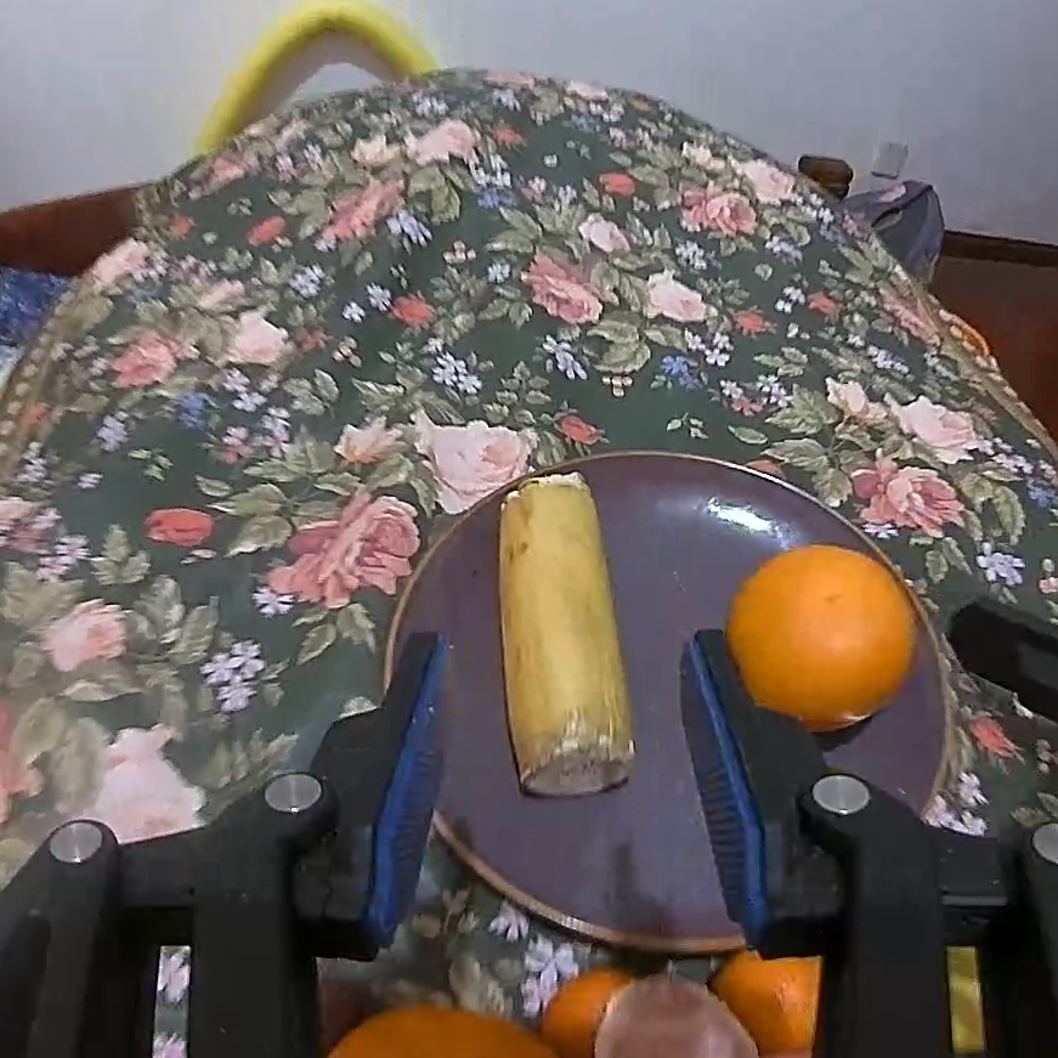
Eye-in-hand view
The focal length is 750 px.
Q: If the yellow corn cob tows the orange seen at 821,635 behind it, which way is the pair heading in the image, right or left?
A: left
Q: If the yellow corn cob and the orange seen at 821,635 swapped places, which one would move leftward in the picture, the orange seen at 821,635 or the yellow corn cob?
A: the orange
